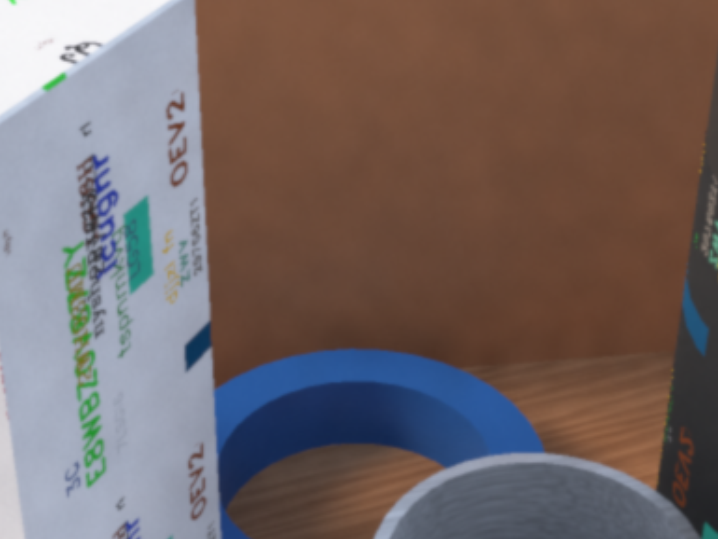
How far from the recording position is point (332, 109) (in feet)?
1.53

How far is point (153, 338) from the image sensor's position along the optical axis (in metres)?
0.33

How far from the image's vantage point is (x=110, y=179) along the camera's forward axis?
0.30 m

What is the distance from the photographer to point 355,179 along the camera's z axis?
1.581ft

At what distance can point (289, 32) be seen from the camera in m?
0.45

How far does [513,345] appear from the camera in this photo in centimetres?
52.6
